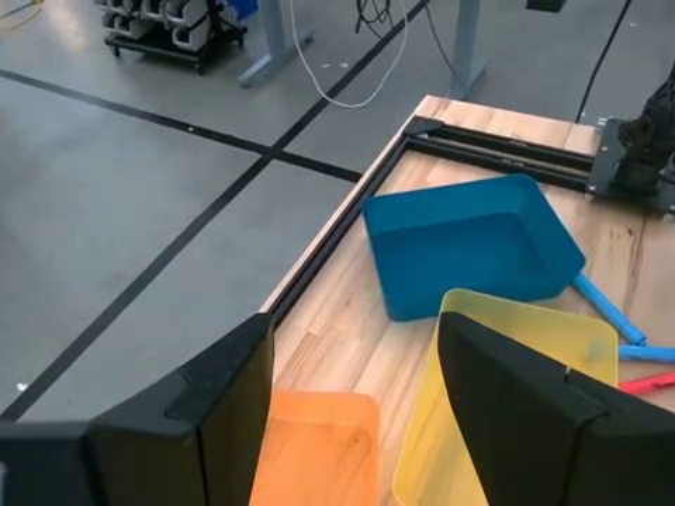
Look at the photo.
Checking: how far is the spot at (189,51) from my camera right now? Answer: About 2.985m
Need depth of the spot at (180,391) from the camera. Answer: About 0.067m
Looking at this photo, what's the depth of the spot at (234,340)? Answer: About 0.088m
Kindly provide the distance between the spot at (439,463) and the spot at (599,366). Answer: About 0.215m
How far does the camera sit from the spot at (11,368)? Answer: About 1.596m
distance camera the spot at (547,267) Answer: About 0.646m
